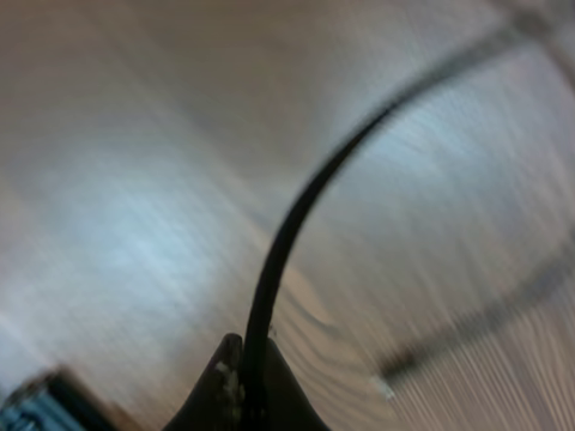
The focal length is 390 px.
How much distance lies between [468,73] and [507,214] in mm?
80

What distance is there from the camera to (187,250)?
9.28 inches

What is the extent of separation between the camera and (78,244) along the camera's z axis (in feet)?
0.776

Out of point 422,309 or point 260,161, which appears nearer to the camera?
point 260,161

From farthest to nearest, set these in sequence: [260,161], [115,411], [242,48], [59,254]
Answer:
[115,411]
[59,254]
[260,161]
[242,48]

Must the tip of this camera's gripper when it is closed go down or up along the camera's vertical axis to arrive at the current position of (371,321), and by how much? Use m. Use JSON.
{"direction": "down", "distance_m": 0.033}

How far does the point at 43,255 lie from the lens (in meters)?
0.241

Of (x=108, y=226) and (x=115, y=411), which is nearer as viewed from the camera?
(x=108, y=226)

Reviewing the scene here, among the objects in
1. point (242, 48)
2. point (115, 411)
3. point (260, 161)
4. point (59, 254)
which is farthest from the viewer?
point (115, 411)

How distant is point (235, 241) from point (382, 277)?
0.298ft

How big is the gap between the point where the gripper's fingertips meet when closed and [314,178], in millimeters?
134

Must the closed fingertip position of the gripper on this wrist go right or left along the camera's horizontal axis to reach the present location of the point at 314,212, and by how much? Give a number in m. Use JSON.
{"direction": "right", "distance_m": 0.024}

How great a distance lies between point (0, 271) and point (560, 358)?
0.369m

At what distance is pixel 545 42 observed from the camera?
18.7cm

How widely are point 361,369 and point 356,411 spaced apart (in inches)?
1.59

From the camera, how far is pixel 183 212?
8.89 inches

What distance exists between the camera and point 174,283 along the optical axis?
0.246m

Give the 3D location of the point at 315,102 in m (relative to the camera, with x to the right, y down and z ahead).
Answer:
(0.014, -0.057, 0.200)

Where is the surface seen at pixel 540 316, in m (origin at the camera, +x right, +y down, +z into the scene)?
(0.152, 0.061, 0.246)

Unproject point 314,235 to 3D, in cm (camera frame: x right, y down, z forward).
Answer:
(1.5, 1.1, 22.9)

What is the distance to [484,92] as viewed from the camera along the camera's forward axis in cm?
19.6

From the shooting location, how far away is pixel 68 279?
24.8 centimetres

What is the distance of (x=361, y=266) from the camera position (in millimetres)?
237

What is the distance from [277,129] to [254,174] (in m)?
0.027

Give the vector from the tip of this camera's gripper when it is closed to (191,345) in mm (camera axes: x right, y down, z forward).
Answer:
(-58, 57, 171)

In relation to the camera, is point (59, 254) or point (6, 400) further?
point (6, 400)

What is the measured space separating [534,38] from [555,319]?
16.2 centimetres
